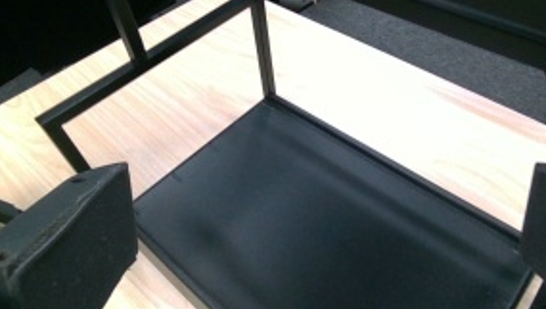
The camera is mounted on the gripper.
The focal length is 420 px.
Q1. Order point (338,64) and point (123,160) by distance to the camera: which is closest?
[a] point (123,160)
[b] point (338,64)
A1. [a] point (123,160)

Q2. From the viewpoint of this shot, is point (75,85) under 1 m away?
[a] Yes
[b] No
A2. [a] Yes

Q3. How far does the camera sit from point (273,221)?
[a] 0.34 m
[b] 0.18 m
A3. [a] 0.34 m

Q4. Can you tell if point (430,198) is more than 0.2 m away from the camera?
[a] No
[b] Yes
A4. [b] Yes

Q5. Given point (341,281) and point (485,39), return the one farther from the camera.
[a] point (341,281)
[b] point (485,39)
A5. [a] point (341,281)

Q6. Point (485,39) is how far from point (430,198)?
[a] 0.29 m
[b] 0.16 m
A6. [b] 0.16 m

